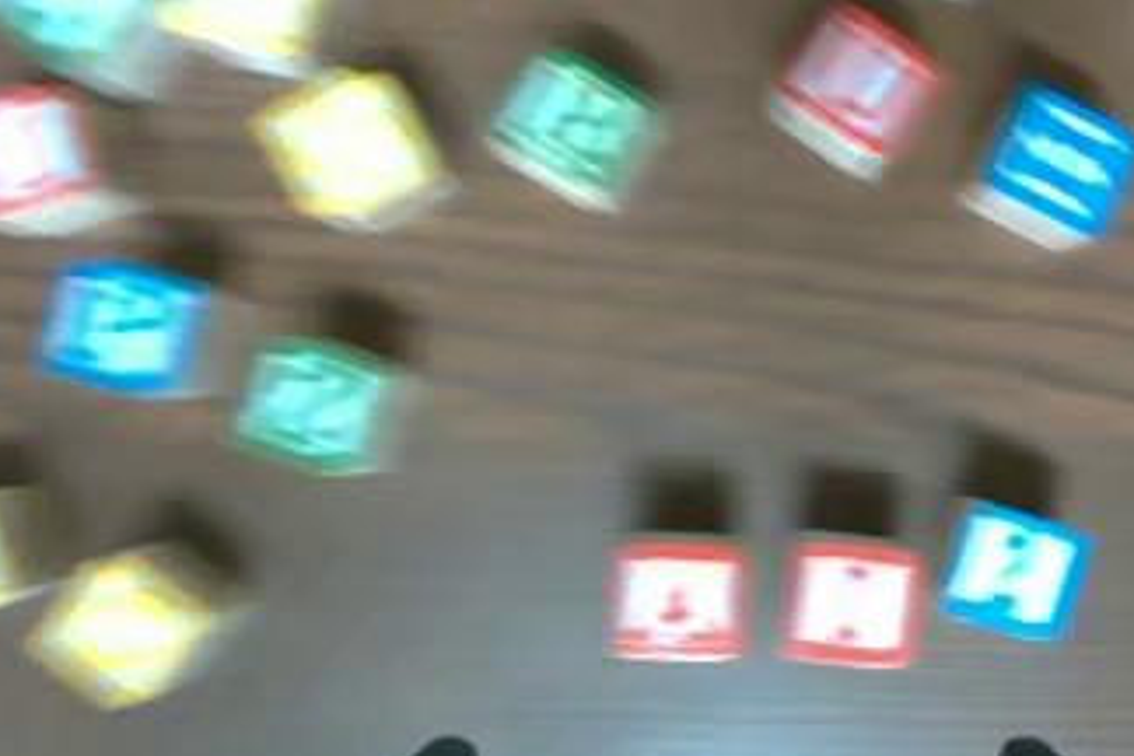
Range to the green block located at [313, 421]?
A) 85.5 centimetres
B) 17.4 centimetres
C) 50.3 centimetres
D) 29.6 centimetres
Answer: D)
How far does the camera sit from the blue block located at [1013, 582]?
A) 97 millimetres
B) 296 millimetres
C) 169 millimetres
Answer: B)
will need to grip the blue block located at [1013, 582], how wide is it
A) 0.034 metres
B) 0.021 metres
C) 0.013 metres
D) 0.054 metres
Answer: A)
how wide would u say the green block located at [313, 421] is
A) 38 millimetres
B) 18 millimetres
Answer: A)
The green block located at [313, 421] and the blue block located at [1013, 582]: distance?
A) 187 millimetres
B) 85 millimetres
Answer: A)
